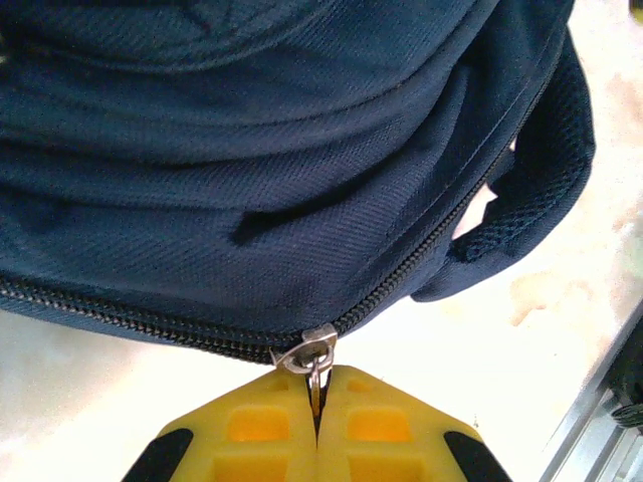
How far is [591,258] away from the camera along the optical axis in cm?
26.4

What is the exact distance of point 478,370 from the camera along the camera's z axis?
220 millimetres

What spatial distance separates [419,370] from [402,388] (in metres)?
0.013

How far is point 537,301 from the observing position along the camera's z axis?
0.242 m

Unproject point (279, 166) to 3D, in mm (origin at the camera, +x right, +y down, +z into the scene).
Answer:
(-8, -17, 86)

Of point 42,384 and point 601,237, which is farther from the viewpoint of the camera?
point 601,237

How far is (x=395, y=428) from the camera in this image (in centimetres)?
7.1

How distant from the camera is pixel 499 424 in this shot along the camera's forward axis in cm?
22.2

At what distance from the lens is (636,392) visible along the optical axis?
25.7 cm

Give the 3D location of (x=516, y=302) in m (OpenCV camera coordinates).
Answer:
(0.121, 0.035, 0.235)

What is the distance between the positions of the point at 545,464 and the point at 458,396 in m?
0.077

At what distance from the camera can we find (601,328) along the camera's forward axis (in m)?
0.260

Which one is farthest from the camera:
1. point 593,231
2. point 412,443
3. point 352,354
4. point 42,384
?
point 593,231

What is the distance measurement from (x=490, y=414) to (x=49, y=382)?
0.709 ft

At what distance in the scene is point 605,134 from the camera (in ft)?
0.929

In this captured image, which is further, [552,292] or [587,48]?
[587,48]

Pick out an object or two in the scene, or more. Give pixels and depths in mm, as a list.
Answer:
- slider [303, 351]: 87 mm

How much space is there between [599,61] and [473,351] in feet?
0.788
